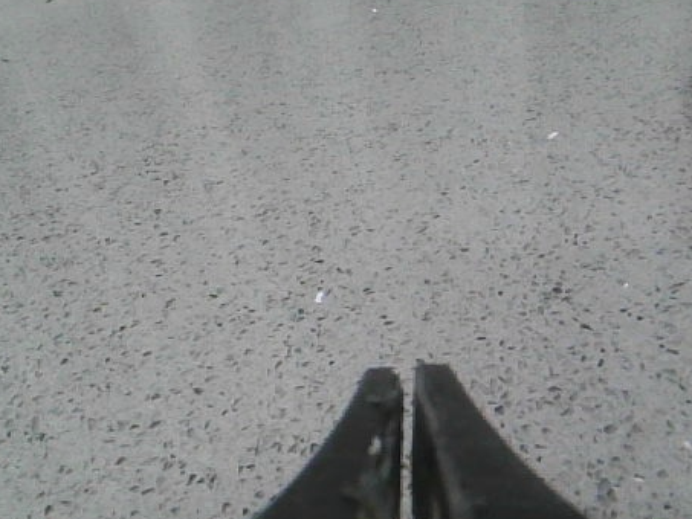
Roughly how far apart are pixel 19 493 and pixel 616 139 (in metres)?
0.220

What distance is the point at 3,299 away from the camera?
252 mm

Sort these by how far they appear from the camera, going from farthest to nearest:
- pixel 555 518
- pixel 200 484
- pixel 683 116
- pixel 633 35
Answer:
pixel 633 35, pixel 683 116, pixel 200 484, pixel 555 518

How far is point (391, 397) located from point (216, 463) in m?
0.088

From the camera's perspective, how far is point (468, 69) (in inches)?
13.90

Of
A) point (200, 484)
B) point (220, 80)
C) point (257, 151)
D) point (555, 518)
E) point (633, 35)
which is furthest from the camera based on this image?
point (220, 80)

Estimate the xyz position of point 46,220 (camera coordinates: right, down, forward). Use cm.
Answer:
(-11.1, -1.5, 29.1)

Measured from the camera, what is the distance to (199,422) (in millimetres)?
191

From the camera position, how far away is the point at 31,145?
1.161 ft

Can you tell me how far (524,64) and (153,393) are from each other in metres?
0.233

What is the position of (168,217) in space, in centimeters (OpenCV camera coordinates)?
(-6.4, -1.5, 27.9)

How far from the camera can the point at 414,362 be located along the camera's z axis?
0.195 m

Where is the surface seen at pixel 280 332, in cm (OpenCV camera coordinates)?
(-1.8, 2.0, 21.5)

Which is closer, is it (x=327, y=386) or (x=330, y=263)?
(x=327, y=386)

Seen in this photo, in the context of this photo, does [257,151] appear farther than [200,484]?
Yes

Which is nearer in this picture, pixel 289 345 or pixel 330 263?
pixel 289 345

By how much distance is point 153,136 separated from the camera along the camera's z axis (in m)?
0.343

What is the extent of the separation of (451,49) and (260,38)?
12.0 cm

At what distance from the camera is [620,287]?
8.10 inches

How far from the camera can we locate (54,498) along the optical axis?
180 mm

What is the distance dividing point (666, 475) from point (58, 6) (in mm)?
542

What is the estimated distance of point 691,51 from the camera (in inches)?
12.92

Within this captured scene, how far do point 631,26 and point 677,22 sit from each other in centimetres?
2.1
